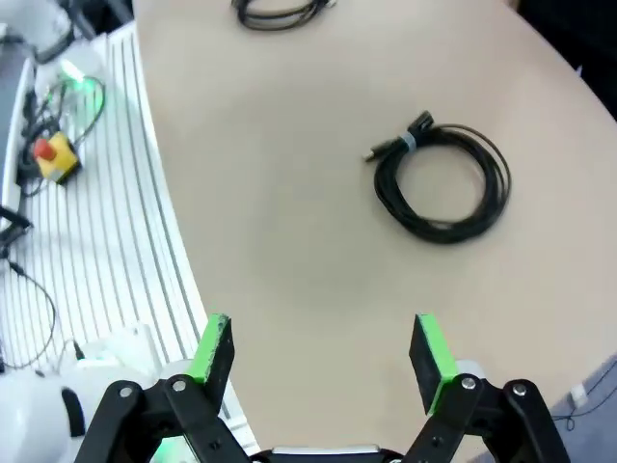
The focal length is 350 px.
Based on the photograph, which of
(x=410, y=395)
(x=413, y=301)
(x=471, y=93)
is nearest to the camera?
(x=410, y=395)

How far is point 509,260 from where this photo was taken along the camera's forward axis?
312 mm

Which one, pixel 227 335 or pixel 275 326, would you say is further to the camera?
pixel 275 326

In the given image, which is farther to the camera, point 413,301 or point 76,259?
point 76,259

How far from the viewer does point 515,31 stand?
41.2 cm

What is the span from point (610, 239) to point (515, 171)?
151 millimetres

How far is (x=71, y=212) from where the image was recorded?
0.574 meters

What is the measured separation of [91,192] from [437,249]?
0.612 m

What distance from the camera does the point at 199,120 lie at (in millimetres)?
411

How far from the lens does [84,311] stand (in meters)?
0.503

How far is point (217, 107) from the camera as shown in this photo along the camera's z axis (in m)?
0.414

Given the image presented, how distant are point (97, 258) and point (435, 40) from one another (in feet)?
2.102

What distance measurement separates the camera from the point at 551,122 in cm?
35.5

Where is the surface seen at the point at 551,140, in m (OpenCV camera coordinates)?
(0.300, -0.119, 0.347)

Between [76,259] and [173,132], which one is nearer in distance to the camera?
[173,132]

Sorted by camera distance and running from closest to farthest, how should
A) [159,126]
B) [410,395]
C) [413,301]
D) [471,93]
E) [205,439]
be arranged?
1. [205,439]
2. [410,395]
3. [413,301]
4. [471,93]
5. [159,126]

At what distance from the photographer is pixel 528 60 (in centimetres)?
39.0

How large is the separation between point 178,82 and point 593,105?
23.76 inches

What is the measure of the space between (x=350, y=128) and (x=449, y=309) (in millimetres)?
221

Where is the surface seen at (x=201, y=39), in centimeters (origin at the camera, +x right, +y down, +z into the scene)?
(-17.1, -31.1, 47.0)

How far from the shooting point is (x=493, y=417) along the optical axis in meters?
0.084

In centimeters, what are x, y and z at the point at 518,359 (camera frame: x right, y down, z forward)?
(20.1, 11.8, 28.0)

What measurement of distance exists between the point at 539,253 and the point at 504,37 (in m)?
0.339
